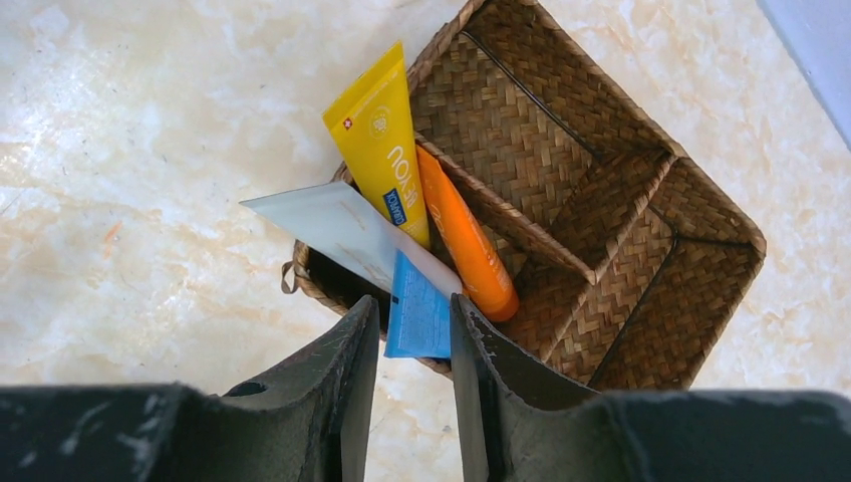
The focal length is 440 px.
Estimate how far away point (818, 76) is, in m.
0.396
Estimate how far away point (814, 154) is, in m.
0.407
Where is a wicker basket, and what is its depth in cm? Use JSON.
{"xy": [571, 186], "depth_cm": 33.2}
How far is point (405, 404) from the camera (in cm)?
31.8
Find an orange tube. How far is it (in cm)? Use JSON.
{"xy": [486, 280], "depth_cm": 27.0}
